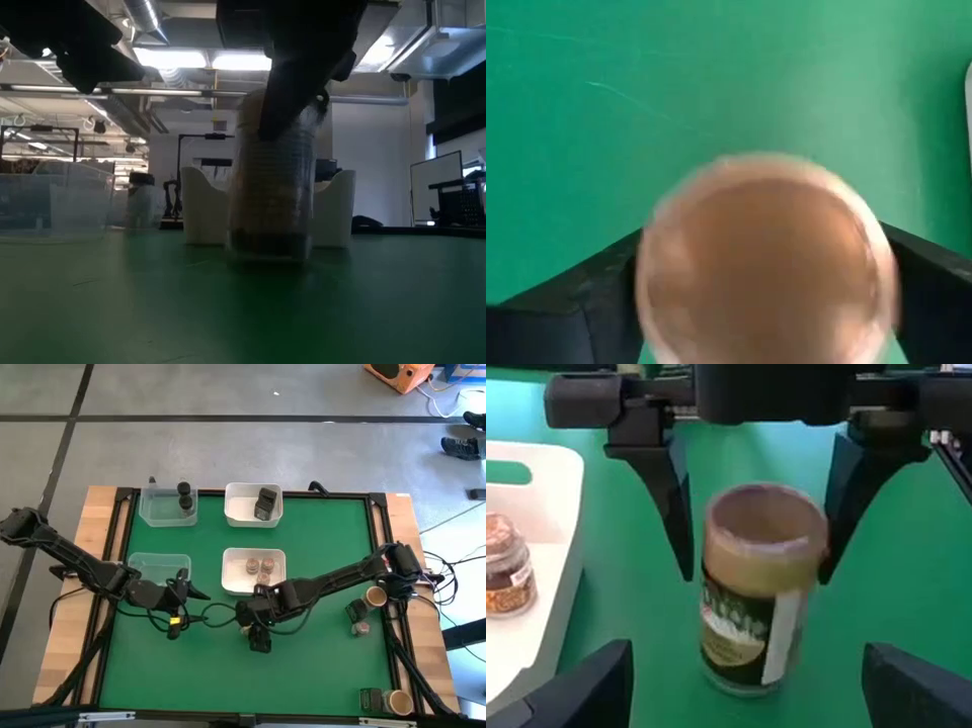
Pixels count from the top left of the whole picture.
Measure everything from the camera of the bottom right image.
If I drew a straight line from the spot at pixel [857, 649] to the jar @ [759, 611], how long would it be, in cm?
12.2 centimeters
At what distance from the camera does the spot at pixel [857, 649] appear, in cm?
32.3 centimeters
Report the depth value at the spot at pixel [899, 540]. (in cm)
41.8 centimeters
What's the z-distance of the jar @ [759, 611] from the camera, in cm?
22.9 centimeters
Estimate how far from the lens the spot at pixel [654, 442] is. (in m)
0.208 meters
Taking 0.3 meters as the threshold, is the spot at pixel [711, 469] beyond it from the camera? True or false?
true
